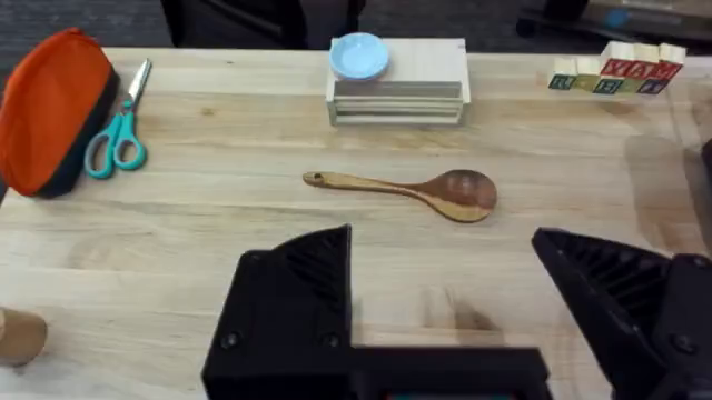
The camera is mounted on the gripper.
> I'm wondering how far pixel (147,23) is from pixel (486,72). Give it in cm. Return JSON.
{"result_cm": 199.0}
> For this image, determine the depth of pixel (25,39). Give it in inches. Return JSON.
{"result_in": 78.4}
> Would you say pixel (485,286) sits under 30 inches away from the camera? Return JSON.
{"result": true}
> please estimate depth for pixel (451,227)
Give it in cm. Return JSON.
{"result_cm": 49.4}
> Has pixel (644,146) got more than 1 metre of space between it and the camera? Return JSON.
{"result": false}
